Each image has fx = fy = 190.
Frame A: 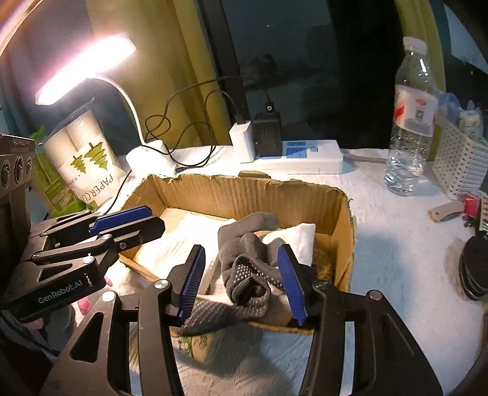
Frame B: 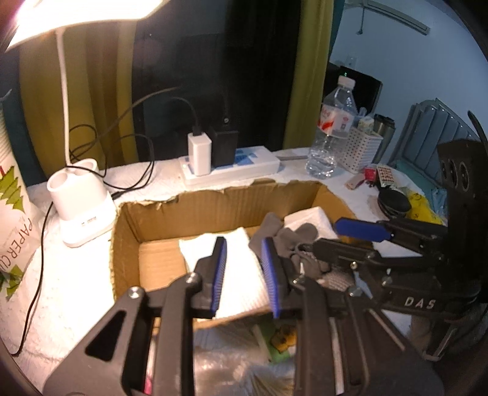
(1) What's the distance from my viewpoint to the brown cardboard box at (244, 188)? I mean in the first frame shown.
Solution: 20.5 centimetres or so.
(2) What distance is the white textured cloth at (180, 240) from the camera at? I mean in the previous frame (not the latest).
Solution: Its depth is about 22.5 centimetres.
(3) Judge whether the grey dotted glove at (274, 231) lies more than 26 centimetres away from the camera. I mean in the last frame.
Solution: no
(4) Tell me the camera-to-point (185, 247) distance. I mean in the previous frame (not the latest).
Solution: It's 21.6 centimetres away.
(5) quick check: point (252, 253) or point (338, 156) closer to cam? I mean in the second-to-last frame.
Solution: I'd say point (252, 253).
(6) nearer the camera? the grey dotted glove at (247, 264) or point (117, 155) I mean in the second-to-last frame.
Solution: The nearer one is the grey dotted glove at (247, 264).
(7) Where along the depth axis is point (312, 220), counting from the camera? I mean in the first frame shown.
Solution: About 19.5 centimetres.
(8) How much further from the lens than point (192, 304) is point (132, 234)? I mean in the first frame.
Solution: 4.3 centimetres, approximately.
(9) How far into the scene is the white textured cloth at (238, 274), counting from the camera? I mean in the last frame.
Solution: About 18.3 centimetres.
